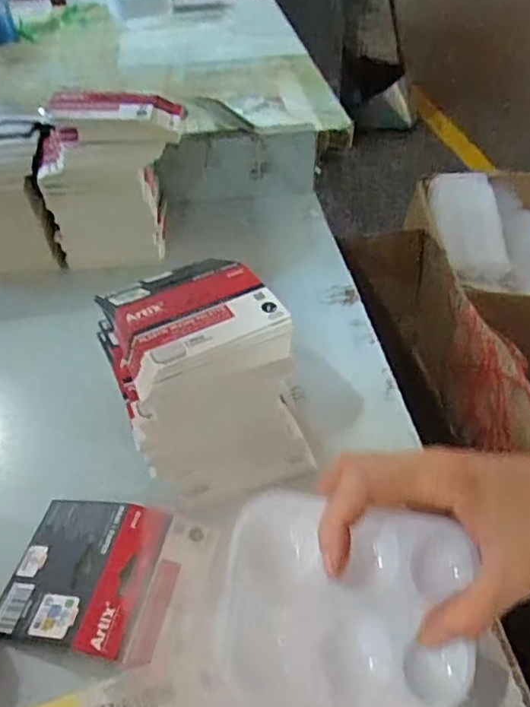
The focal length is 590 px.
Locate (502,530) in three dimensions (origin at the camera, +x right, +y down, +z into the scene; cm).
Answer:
(10.4, 7.8, 26.0)

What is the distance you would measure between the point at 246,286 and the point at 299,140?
1.306 ft

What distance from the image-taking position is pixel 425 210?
117.5 centimetres

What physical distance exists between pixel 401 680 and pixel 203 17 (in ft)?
4.062

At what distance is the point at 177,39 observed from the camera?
1135mm

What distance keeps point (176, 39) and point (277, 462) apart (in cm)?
98.5

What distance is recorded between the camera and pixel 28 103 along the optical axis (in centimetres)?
95.6

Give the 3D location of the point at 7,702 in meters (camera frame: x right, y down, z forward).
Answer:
(-0.146, 0.197, 0.326)

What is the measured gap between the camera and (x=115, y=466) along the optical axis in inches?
18.21

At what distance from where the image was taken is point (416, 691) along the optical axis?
0.263 meters

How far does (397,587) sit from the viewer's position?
10.72 inches

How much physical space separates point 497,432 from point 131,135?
19.50 inches

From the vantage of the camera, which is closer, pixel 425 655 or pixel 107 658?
pixel 425 655

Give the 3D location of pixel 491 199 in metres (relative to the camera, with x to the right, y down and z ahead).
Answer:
(0.447, -0.303, 1.192)

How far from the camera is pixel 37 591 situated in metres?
0.373

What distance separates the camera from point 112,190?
0.618 metres

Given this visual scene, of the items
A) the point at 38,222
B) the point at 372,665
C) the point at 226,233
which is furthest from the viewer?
the point at 226,233

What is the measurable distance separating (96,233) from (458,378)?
0.506 metres

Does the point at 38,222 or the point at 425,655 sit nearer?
the point at 425,655

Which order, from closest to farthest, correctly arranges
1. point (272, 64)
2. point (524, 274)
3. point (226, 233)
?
point (226, 233)
point (272, 64)
point (524, 274)

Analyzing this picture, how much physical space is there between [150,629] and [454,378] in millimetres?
596

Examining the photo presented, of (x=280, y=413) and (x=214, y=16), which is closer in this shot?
(x=280, y=413)

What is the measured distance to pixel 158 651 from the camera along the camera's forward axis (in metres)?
0.342
